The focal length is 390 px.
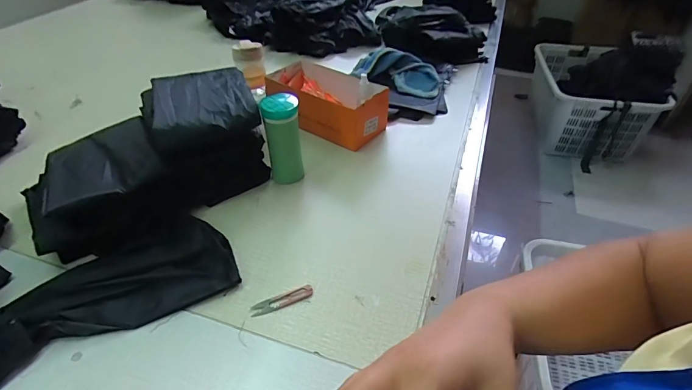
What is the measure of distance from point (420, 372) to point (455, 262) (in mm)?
525

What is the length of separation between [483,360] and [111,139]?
0.817 metres

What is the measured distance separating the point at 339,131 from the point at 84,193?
570mm

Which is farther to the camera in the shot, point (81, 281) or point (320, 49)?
point (320, 49)

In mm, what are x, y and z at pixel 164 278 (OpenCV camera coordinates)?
(-308, 141, 660)

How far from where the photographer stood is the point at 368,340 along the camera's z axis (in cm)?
58.5

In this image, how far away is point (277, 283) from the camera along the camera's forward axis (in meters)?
0.675

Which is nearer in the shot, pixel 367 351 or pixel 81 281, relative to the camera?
pixel 367 351

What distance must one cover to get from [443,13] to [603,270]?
5.112 ft

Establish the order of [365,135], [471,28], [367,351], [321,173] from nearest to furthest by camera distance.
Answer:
[367,351] → [321,173] → [365,135] → [471,28]

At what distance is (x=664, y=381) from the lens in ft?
0.657

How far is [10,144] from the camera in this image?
0.984 meters

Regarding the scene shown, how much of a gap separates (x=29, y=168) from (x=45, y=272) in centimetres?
34.5

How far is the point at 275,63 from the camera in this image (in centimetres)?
143.5

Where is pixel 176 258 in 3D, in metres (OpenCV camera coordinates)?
(-0.302, 0.112, 0.692)

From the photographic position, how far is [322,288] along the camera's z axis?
659mm

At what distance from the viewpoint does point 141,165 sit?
2.290ft

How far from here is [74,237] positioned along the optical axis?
67.7cm

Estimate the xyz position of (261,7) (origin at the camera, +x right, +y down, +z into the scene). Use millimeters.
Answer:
(-348, -769, 1588)

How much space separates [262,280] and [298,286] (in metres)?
0.067

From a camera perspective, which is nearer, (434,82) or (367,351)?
(367,351)

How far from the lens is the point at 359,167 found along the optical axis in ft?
3.277

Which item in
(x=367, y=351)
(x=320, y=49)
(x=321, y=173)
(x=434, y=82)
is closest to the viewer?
(x=367, y=351)
